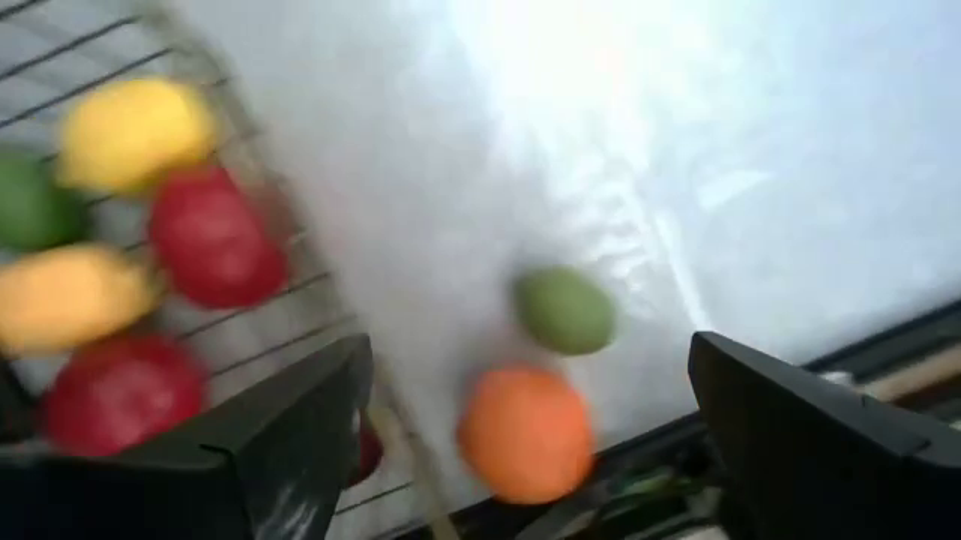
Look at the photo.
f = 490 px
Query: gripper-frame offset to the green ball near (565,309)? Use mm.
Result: right by 30 mm, down by 50 mm, forward by 132 mm
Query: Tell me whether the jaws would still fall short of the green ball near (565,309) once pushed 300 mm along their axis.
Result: no
